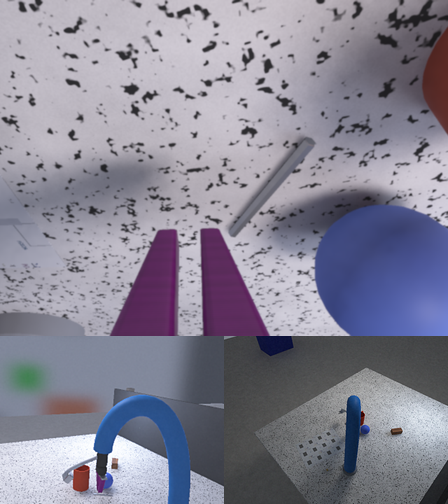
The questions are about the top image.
I need to move sideways to line up with the driver bit near (273, 185), and the move is 38 mm right.
